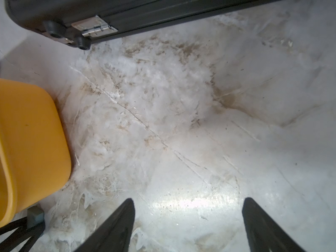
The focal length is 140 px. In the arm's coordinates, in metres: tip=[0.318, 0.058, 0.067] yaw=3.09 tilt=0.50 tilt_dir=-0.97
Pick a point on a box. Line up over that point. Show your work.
Box: pixel (30, 131)
Where the gripper would land: (206, 174)
Error right in the image ~ -0.193 m
Error up in the image ~ 0.037 m
Image right, in the arm's axes = (cos(yaw), sin(yaw)) = (cos(3.09), sin(3.09)) = (-0.999, 0.052)
Image up, in the arm's axes = (-sin(yaw), cos(yaw)) = (-0.052, -0.999)
Move = error right * image right + error up * image up = -0.193 * (-0.999, 0.052) + 0.037 * (-0.052, -0.999) = (0.191, -0.047) m
Goal = tip + move = (0.318, 0.058) + (0.191, -0.047) = (0.509, 0.011) m
Length of the move = sqrt(0.191**2 + (-0.047)**2) = 0.197 m
Lined up before the move (within 0.02 m)? 0.197 >= 0.02, so no
